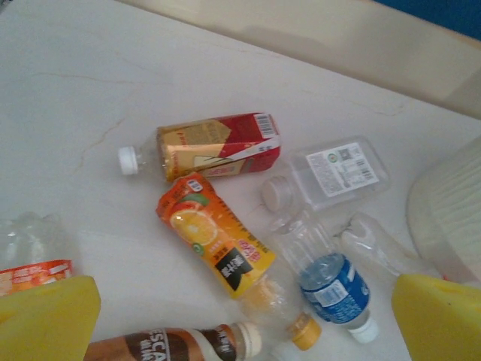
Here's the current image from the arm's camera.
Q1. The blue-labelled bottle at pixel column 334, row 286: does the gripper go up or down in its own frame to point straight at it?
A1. Down.

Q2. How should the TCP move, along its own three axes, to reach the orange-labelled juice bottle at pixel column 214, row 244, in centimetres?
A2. Left: 2.8cm; down: 10.7cm; forward: 15.9cm.

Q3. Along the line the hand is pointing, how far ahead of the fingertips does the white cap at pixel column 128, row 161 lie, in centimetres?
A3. About 21.9cm.

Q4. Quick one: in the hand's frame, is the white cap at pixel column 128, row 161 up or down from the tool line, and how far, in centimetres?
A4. Down: 4.5cm.

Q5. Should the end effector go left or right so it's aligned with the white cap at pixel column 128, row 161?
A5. Left.

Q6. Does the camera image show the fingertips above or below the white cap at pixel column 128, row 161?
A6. Below.

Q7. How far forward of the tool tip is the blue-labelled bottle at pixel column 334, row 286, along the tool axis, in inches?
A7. About 5.7in.

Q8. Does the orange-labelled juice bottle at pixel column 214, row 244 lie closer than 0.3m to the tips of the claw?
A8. Yes.

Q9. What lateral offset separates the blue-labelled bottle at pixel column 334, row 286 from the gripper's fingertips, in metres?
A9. Right: 0.089m.

